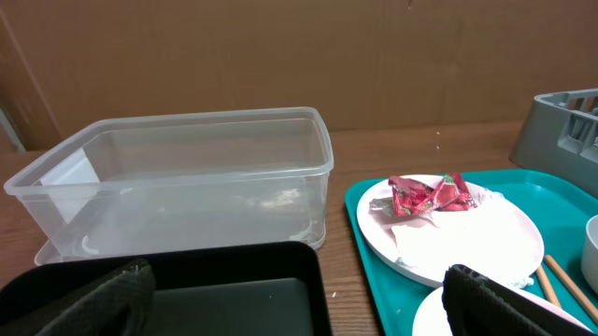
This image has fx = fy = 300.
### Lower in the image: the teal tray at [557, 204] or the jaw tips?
The jaw tips

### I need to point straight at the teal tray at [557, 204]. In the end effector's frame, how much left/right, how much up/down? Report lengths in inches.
Right by 13.0 inches; down by 5.4 inches

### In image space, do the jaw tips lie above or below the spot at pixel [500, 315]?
Above

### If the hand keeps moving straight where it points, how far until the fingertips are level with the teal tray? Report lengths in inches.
10.0 inches

